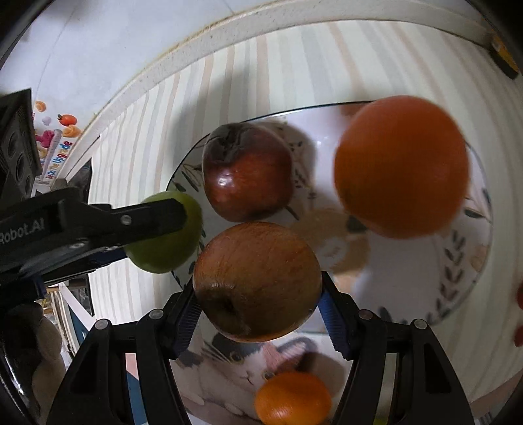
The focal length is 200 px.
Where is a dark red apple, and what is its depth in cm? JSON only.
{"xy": [246, 170], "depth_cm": 10.2}
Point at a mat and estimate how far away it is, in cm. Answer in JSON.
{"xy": [242, 370], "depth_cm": 16.8}
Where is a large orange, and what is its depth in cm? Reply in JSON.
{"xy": [400, 167], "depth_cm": 6.2}
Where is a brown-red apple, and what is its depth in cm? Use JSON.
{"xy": [256, 281], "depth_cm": 7.6}
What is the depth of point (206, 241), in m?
0.180
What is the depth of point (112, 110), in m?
0.295
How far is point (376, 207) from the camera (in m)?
0.076
